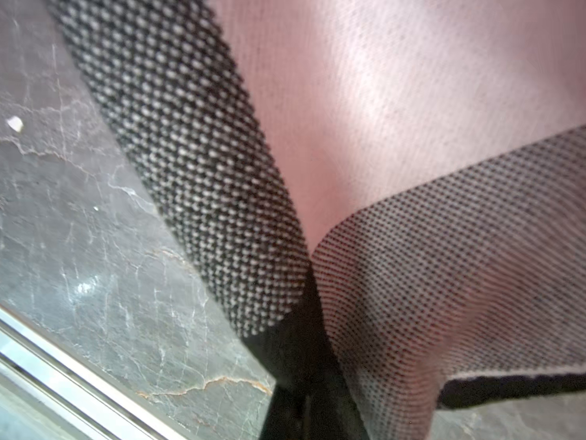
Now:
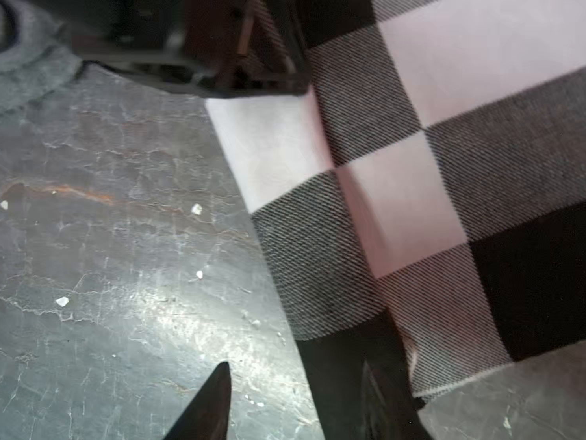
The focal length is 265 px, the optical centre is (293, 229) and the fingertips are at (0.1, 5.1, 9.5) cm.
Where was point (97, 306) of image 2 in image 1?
[59, 132]
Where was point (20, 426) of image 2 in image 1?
[18, 280]
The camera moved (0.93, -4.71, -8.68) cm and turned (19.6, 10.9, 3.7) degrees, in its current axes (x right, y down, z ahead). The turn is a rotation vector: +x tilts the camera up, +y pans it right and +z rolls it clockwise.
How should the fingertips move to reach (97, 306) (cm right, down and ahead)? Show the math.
Same point in image 1: (59, 132)
Lens distortion: small
With the camera's turn undone = (59, 132) rotated by (-19.6, -10.9, -3.7) degrees = (-34, 236)
Disparity in x = -34 - 97 = -131 px
Pixels from centre = -34 - 293 = -327 px
Depth = (focal length * move right - pixels from centre * move ahead) / disparity = (265 * 0.93 - (-327) * (-8.68)) / (-131) = (246.45 - 2838.36) / (-131) = -2591.91 / (-131) = 19.8 cm
Right of the camera ~ -14.6 cm
Down from the camera ~ 5.3 cm
From the fingertips = (right, down, depth) - fingertips = (-14.6, 5.3, 19.8) - (0.1, 5.1, 9.5) = (-14.7, 0.2, 10.3) cm
Would closing now pinch that exact spot? no
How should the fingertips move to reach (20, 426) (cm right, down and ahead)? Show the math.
Same point in image 1: (18, 280)
Lens distortion: small
With the camera's turn undone = (18, 280) rotated by (-19.6, -10.9, -3.7) degrees = (-180, 451)
Disparity in x = -180 - 20 = -200 px
Pixels from centre = -180 - 293 = -473 px
Depth = (focal length * move right - pixels from centre * move ahead) / disparity = (265 * 0.93 - (-473) * (-8.68)) / (-200) = (246.45 - 4105.64) / (-200) = -3859.19 / (-200) = 19.3 cm
Right of the camera ~ -19.9 cm
Down from the camera ~ 13.4 cm
From the fingertips = (right, down, depth) - fingertips = (-19.9, 13.4, 19.3) - (0.1, 5.1, 9.5) = (-20.0, 8.3, 9.8) cm
Would closing now pinch that exact spot? no
